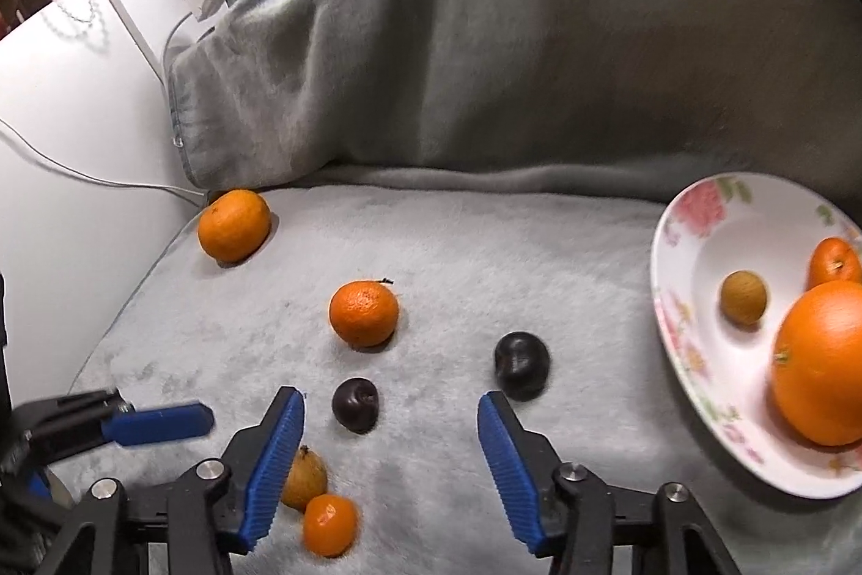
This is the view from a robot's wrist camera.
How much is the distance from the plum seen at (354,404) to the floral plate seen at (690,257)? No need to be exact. Around 0.18 m, point to point.
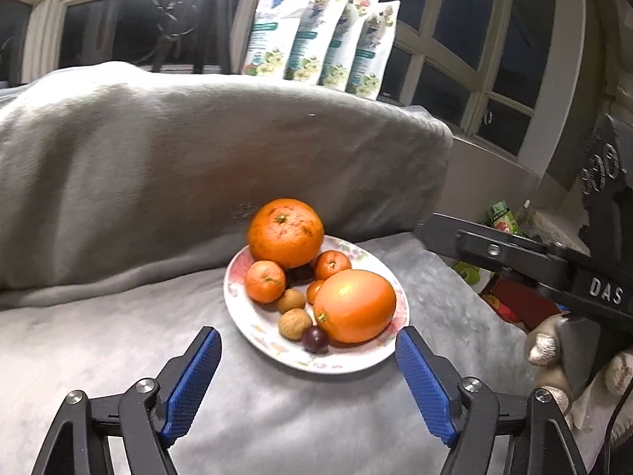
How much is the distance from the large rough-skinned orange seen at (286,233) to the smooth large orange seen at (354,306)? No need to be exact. Around 0.09 m, point to point.
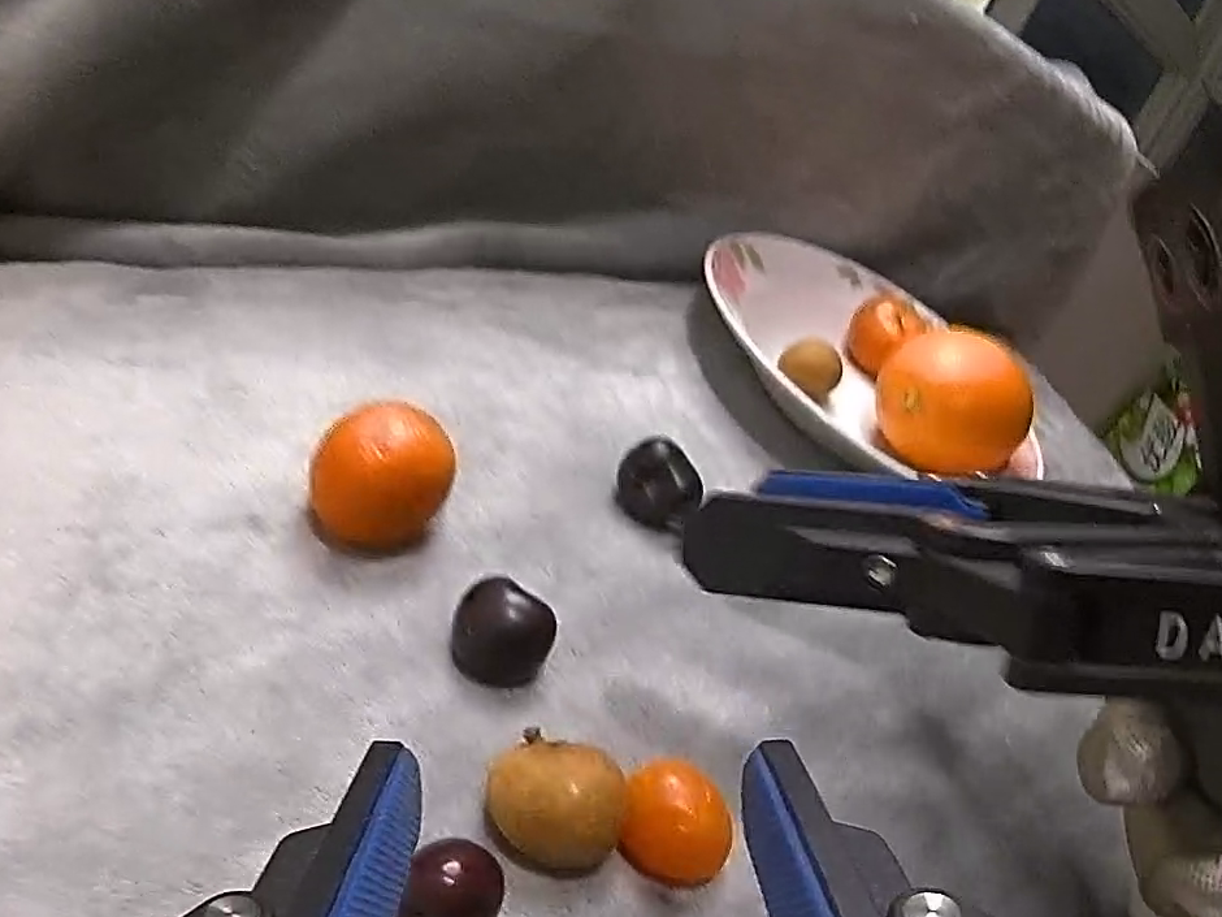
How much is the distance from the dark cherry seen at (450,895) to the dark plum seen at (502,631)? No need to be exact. Around 0.06 m, point to point.
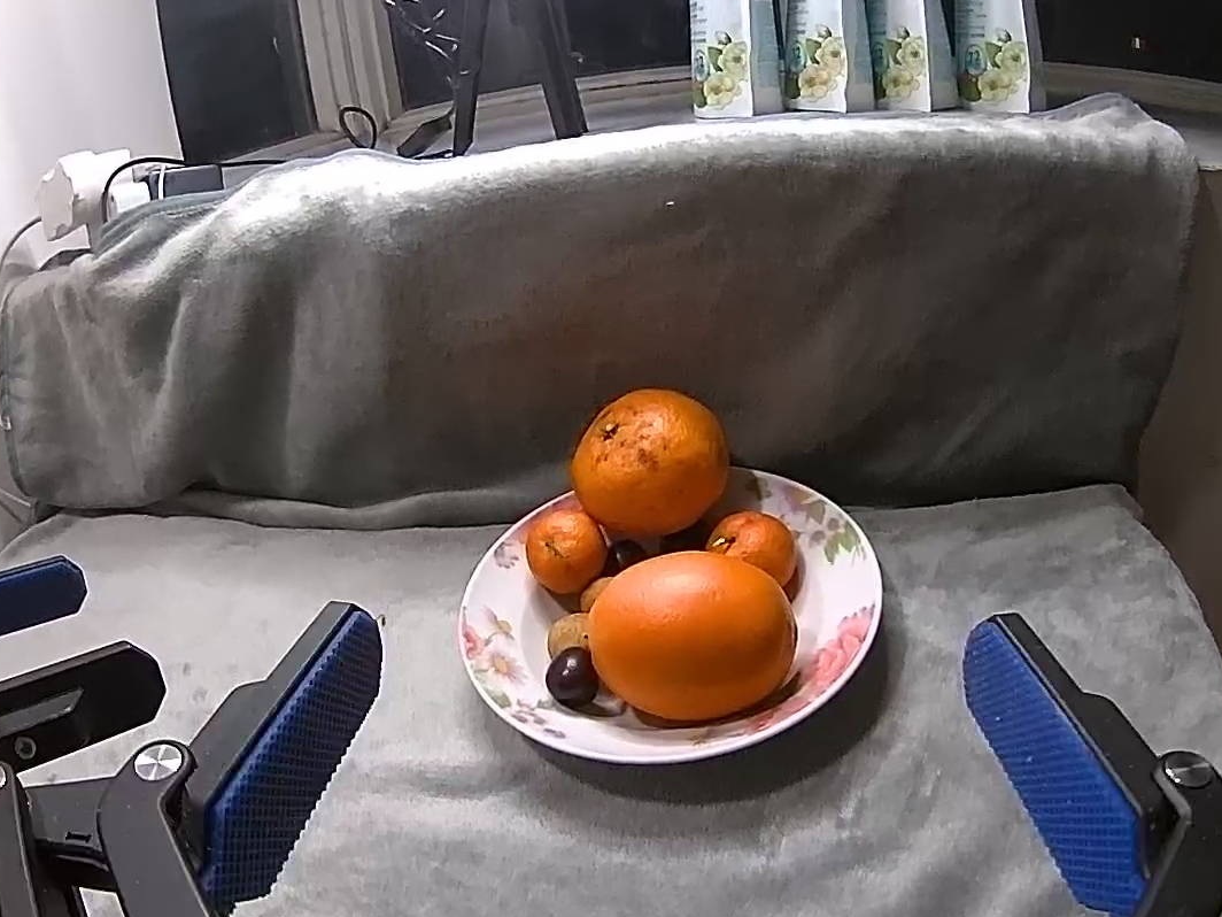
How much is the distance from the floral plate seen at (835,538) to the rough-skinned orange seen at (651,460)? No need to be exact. Around 0.09 m, point to point.
